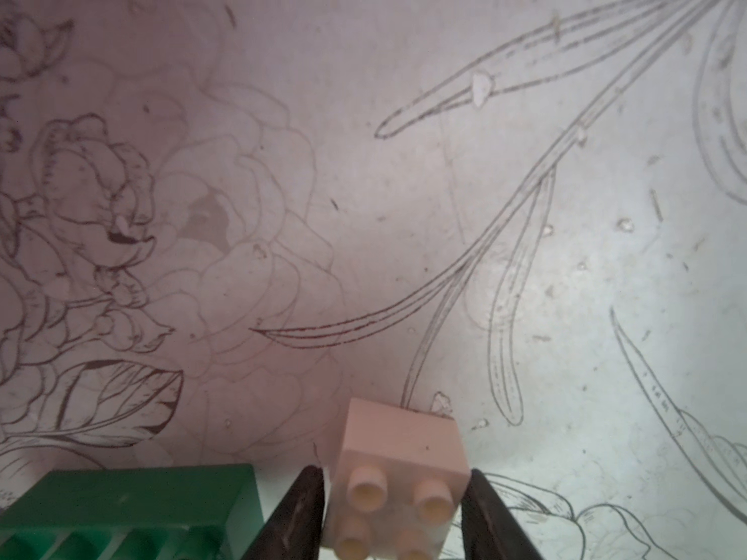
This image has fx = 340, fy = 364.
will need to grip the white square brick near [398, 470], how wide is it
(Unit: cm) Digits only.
3.1

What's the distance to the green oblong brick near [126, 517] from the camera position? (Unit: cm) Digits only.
8.9

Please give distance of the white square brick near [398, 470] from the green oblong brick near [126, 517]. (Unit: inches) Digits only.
2.9

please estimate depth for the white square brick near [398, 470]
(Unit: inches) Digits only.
3.2

